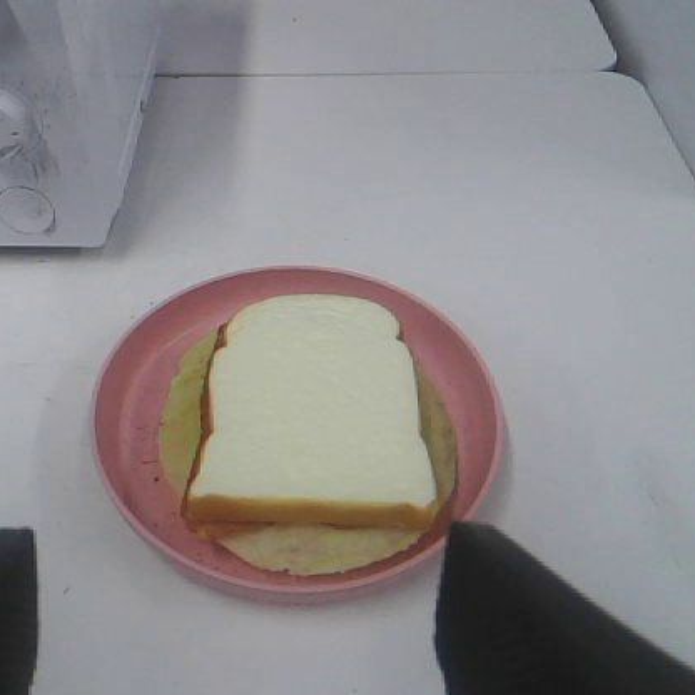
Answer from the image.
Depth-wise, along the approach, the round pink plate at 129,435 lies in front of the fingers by 30.0 centimetres.
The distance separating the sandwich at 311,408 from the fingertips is 28.0 centimetres.
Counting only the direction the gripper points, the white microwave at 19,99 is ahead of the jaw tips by 38.2 centimetres.
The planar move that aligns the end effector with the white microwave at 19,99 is 11.1 centimetres left and 4.7 centimetres up.
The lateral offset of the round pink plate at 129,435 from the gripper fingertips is 5.1 centimetres left.
